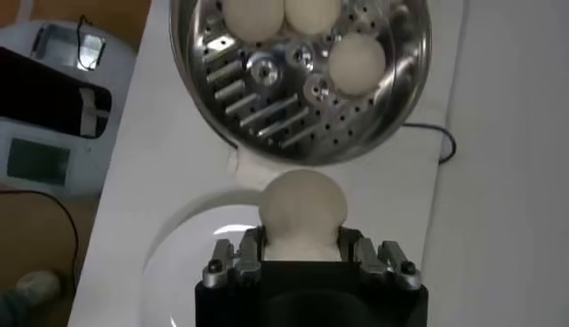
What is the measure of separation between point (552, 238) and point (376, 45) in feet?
1.105

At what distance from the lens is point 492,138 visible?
1.593 feet

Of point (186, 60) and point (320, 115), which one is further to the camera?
point (320, 115)

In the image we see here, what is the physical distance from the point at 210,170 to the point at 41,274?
108.9cm

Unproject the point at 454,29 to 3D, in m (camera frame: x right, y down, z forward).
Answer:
(0.345, -0.279, 0.596)

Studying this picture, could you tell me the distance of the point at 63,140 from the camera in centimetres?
91.7

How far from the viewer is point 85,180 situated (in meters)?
0.934

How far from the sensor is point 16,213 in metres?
1.116

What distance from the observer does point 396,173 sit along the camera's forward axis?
1.842ft

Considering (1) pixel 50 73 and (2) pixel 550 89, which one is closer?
(2) pixel 550 89

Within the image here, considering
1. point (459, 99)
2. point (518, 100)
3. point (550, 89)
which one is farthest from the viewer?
point (459, 99)

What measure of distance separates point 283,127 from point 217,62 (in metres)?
0.117

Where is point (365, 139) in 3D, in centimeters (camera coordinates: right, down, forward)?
(9.6, -3.2, 35.9)

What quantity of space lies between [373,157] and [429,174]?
12.2cm

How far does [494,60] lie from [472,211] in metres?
0.274

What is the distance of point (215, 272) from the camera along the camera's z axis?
0.473 ft

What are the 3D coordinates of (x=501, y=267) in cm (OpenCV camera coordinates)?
(31.7, 15.2, 42.7)

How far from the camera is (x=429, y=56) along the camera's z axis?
0.337m

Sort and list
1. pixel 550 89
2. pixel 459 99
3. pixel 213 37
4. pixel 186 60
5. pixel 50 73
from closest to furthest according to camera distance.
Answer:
pixel 186 60
pixel 213 37
pixel 550 89
pixel 459 99
pixel 50 73

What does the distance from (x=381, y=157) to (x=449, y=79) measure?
221mm

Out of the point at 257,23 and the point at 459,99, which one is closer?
the point at 257,23

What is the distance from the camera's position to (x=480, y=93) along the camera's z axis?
1.749 ft

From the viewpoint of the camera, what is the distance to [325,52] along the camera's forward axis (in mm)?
395
